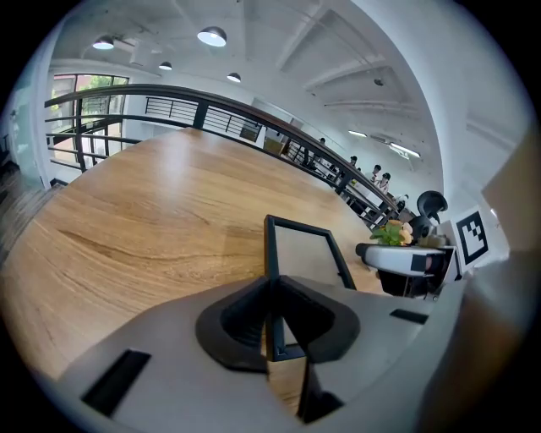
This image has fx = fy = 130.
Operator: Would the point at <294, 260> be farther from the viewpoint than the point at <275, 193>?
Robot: No
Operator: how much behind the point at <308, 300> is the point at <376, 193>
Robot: 113.0 cm
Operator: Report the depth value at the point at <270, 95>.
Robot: 405.4 cm
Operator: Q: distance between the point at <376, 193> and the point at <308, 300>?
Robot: 166.7 cm
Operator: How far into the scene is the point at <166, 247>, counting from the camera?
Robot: 12.1 cm
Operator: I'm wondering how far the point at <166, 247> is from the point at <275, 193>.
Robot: 28.6 cm
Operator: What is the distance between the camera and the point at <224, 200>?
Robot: 23.1 cm
